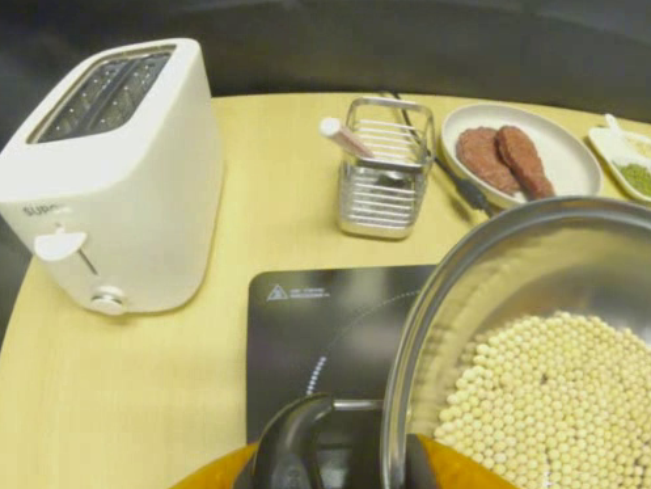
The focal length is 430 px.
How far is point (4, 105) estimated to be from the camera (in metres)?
0.480

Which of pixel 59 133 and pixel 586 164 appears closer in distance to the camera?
pixel 59 133

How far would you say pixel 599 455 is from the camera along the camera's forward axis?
164 millimetres

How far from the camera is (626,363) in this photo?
208 mm

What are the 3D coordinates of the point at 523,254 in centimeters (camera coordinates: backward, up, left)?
(-20.4, -0.6, -10.4)

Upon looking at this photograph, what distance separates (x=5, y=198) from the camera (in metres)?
0.182

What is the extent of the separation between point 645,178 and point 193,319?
0.570 meters

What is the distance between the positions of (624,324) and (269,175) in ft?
1.190

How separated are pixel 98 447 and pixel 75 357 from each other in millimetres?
87

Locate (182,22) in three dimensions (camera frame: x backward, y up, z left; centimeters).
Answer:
(-43.9, 31.9, 18.0)

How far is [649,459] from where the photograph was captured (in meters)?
0.156

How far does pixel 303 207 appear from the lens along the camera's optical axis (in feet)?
1.324

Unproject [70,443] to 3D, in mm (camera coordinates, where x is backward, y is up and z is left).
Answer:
(-237, -167, 193)

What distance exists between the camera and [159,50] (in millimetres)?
297

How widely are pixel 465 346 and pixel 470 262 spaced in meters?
0.061

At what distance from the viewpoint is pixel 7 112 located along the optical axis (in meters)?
0.491

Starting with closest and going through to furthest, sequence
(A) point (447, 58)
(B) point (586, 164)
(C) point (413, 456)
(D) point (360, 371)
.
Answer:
1. (C) point (413, 456)
2. (D) point (360, 371)
3. (B) point (586, 164)
4. (A) point (447, 58)

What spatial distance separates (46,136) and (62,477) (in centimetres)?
27.1

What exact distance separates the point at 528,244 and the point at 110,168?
0.717 ft

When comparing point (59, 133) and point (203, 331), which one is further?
point (203, 331)

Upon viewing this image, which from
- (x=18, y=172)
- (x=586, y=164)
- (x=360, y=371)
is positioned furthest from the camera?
(x=586, y=164)

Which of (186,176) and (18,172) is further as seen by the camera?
(186,176)

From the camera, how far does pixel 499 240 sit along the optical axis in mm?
182
